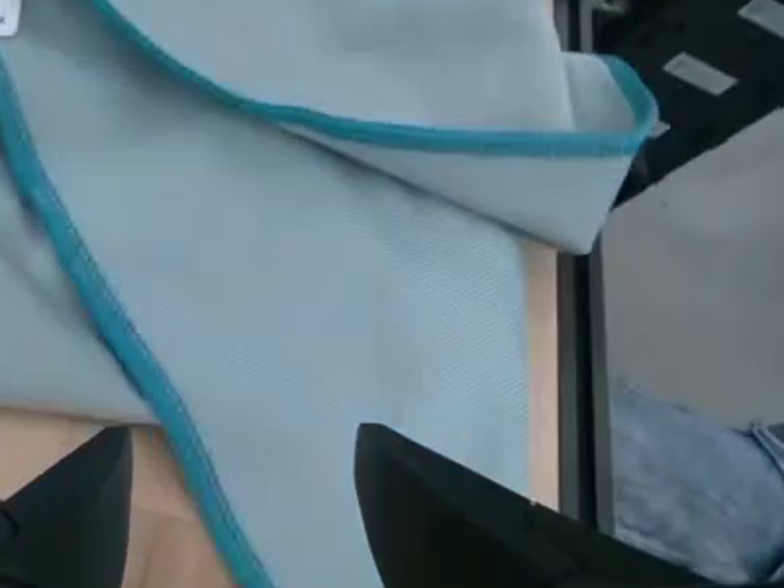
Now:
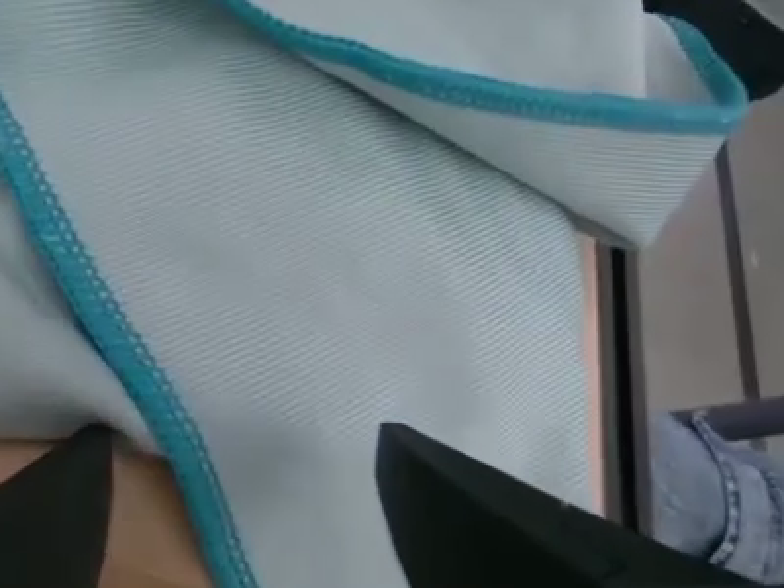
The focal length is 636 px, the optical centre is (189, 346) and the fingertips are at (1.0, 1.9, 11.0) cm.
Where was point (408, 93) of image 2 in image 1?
[357, 143]
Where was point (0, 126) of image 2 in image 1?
[41, 190]
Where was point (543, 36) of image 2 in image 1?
[476, 81]
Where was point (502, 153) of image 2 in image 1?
[442, 184]
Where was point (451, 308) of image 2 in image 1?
[403, 317]
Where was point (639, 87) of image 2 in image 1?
[566, 117]
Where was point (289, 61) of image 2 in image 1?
[260, 128]
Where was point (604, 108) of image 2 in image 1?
[529, 142]
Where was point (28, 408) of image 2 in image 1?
[62, 391]
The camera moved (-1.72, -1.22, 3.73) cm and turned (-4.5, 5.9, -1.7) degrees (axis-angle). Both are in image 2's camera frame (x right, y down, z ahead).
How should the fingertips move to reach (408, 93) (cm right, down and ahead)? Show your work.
Same point in image 1: (357, 143)
Lens distortion: small
With the camera's turn undone = (357, 143) rotated by (4.5, -5.9, 1.7) degrees = (299, 96)
Disparity in x = 299 - 408 = -109 px
Pixels from centre = 299 - 189 = 110 px
Depth = (focal length × move right - pixels from centre × move ahead) / disparity = (636 × (-1.72) - 110 × 3.73) / (-109) = (-1093.92 - 410.3) / (-109) = -1504.22 / (-109) = 13.8 cm
Right of the camera = (x - centre x) × depth / focal length = (408 - 189) × 13.8 / 636 = 4.8 cm
Down from the camera = (y - centre y) × depth / focal length = (93 - 346) × 13.8 / 636 = -5.5 cm
Offset = (right, down, depth) - fingertips = (4.8, -5.5, 13.8) - (1.0, 1.9, 11.0) = (3.8, -7.4, 2.8) cm
Would the fingertips close on that exact spot? no
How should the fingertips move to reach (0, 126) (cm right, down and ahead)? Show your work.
Same point in image 1: (41, 190)
Lens distortion: small
With the camera's turn undone = (41, 190) rotated by (4.5, -5.9, 1.7) degrees = (-29, 125)
Disparity in x = -29 - 0 = -29 px
Pixels from centre = -29 - 189 = -218 px
Depth = (focal length × move right - pixels from centre × move ahead) / disparity = (636 × (-1.72) - (-218) × 3.73) / (-29) = (-1093.92 - (-813.14)) / (-29) = -280.78 / (-29) = 9.7 cm
Right of the camera = (x - centre x) × depth / focal length = (0 - 189) × 9.7 / 636 = -2.9 cm
Down from the camera = (y - centre y) × depth / focal length = (126 - 346) × 9.7 / 636 = -3.4 cm
Offset = (right, down, depth) - fingertips = (-2.9, -3.4, 9.7) - (1.0, 1.9, 11.0) = (-3.9, -5.3, -1.3) cm
Would the fingertips close on that exact spot? no
